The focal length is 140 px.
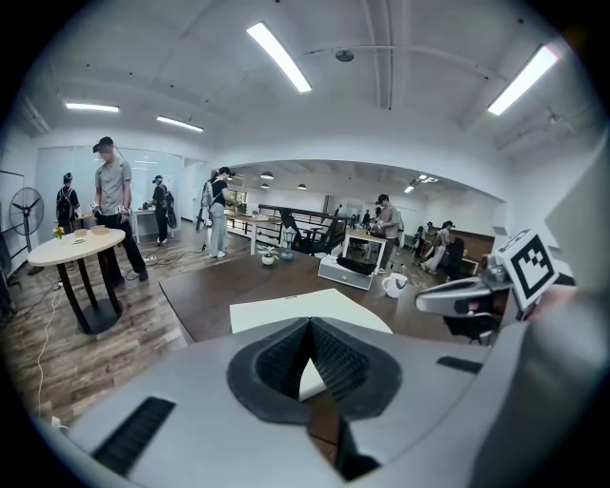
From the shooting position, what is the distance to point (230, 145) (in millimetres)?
3705

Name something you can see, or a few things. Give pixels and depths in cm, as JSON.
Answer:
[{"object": "box", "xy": [305, 307], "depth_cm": 37.2}]

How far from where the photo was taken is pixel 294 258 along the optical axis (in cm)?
88.1

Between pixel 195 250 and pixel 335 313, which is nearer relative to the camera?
pixel 335 313

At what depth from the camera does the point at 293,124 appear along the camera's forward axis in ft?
9.17

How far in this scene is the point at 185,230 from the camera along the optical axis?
151.39 inches

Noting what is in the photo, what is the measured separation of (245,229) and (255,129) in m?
2.89

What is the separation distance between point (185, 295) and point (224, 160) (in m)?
5.20

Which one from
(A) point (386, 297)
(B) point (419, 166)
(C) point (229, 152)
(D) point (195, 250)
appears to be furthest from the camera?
(C) point (229, 152)

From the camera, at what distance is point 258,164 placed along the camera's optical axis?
3.59m

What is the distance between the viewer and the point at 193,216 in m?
4.60

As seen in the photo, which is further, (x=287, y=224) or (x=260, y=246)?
(x=260, y=246)

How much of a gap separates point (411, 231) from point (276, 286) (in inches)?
216.65

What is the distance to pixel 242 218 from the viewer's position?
2456 mm

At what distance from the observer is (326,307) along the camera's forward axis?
1.255 feet

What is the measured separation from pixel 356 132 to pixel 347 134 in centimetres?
20.1

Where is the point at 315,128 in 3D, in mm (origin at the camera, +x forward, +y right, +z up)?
(2632, 204, 2577)

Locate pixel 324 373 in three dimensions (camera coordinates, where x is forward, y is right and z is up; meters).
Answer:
(0.079, 0.012, -0.088)
